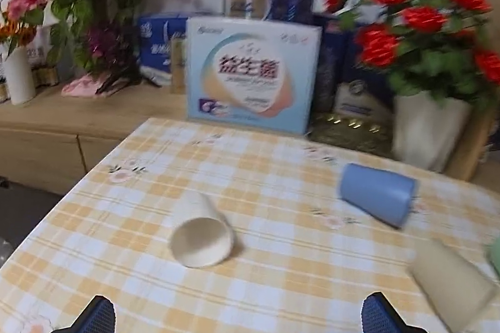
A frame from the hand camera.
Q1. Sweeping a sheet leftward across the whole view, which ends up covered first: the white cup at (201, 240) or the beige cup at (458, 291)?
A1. The beige cup

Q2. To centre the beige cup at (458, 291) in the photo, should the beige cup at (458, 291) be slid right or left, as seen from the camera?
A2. Left

